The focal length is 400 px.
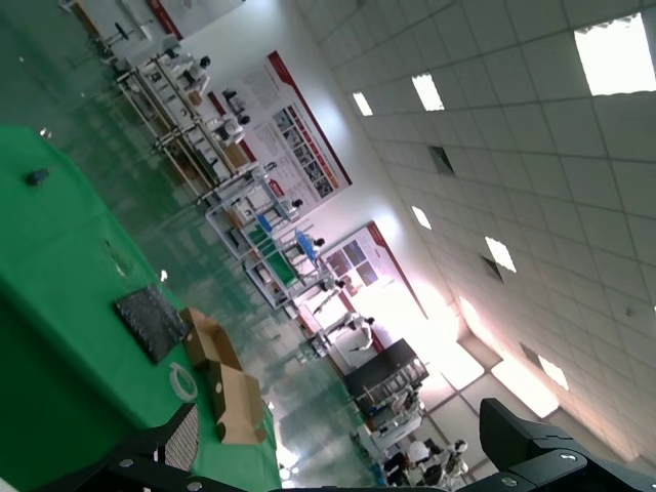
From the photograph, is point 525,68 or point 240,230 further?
point 240,230

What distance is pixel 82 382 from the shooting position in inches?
28.19

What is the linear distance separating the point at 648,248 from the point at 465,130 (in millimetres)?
2410

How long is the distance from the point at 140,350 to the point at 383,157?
25.828ft

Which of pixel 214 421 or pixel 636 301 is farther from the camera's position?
pixel 636 301

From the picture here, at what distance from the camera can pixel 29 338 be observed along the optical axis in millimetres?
677

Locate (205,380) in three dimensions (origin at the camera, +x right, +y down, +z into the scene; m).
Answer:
(-0.330, 0.376, 1.104)

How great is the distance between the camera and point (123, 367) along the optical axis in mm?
809

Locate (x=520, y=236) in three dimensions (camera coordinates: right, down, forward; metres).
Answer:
(2.668, -0.110, 5.480)

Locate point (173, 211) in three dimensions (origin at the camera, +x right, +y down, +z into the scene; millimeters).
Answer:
(-2044, -440, 5415)

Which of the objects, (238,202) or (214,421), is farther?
(238,202)

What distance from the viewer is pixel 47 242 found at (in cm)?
82.3

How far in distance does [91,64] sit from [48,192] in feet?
20.80

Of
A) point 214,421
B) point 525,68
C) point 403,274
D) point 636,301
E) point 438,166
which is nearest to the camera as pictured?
point 214,421

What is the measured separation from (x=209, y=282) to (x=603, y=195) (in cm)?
439.3

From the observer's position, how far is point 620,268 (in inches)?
161.77

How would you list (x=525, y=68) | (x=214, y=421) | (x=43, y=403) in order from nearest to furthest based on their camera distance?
(x=43, y=403) → (x=214, y=421) → (x=525, y=68)

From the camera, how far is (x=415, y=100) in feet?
19.14

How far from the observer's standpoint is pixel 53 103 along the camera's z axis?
3936 mm

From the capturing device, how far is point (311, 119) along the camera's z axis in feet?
26.16

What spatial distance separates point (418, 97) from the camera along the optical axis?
568.3 centimetres

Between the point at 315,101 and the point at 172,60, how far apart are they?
2684 millimetres

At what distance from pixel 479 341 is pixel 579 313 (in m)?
4.40
